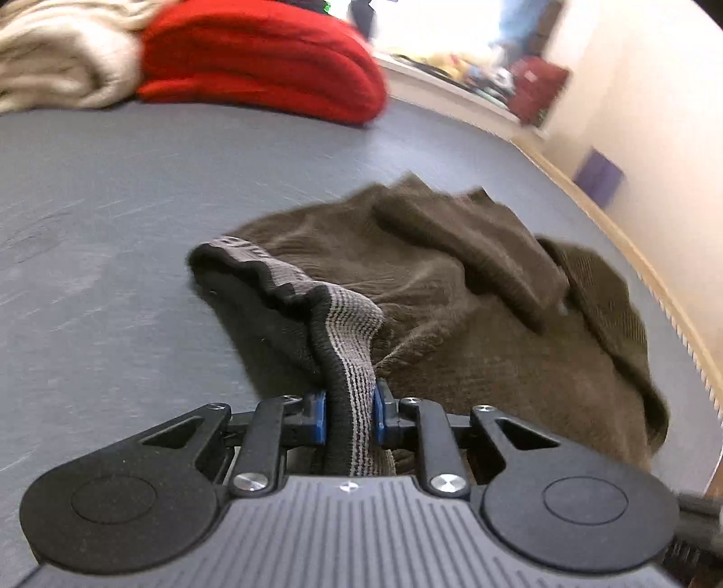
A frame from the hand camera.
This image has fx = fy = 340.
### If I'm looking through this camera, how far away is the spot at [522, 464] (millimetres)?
roughly 62 millimetres

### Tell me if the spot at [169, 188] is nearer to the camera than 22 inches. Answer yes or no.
yes

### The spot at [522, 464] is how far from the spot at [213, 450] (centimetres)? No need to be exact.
roughly 7 centimetres

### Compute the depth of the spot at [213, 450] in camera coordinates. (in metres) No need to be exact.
roughly 0.07 metres

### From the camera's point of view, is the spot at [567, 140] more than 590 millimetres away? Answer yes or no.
yes

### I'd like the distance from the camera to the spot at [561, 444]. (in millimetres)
roughly 70 millimetres

